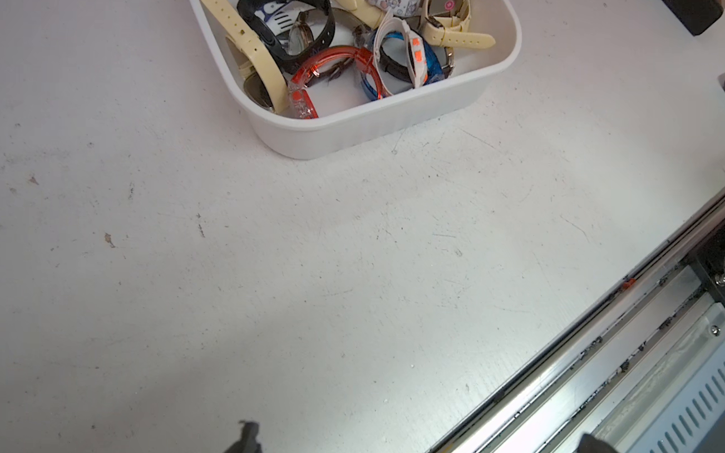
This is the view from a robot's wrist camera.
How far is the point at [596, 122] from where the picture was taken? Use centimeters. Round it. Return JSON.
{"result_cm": 38}
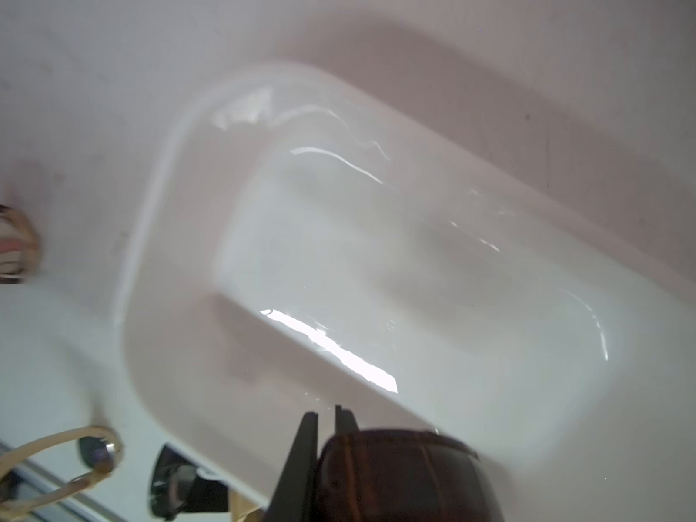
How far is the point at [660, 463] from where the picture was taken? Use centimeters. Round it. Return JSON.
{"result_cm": 18}
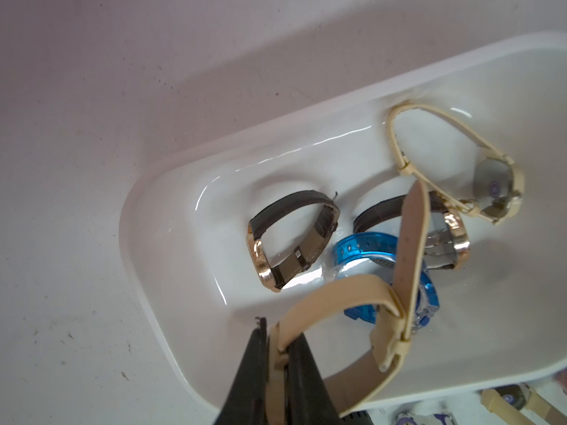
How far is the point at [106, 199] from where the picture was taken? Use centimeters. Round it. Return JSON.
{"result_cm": 18}
